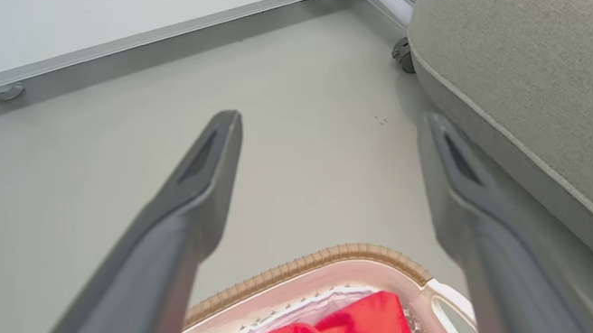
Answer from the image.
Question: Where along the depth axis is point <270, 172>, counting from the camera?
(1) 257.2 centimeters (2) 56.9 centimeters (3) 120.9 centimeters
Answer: (2)

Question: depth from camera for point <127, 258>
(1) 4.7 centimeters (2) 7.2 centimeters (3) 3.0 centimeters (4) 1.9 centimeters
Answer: (2)

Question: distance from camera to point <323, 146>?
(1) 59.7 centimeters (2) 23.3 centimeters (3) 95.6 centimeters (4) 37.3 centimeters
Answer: (1)

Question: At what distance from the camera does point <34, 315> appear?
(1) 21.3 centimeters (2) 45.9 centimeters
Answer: (2)

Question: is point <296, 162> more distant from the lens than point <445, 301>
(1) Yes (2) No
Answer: (1)

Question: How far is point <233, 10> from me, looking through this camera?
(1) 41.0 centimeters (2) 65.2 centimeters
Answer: (2)

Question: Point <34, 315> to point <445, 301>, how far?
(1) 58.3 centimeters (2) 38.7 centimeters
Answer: (2)

